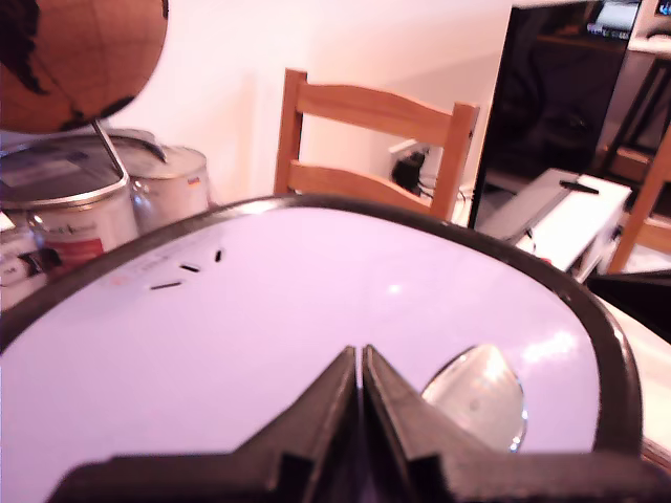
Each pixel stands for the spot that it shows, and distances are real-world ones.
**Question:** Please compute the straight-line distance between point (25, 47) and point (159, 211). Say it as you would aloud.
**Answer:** two hundred nine millimetres

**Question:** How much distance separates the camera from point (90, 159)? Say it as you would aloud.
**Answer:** five hundred thirteen millimetres

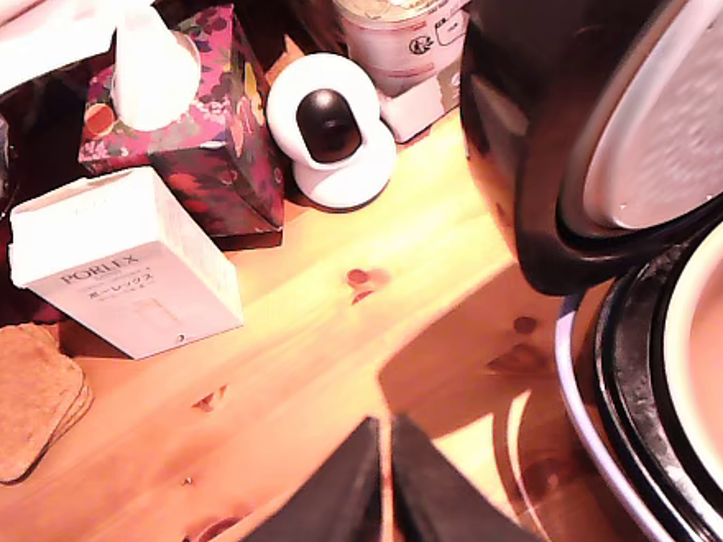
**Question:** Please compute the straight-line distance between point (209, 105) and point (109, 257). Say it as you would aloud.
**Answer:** one hundred ten millimetres

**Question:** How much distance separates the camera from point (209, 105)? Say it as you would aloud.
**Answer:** four hundred fifty-three millimetres

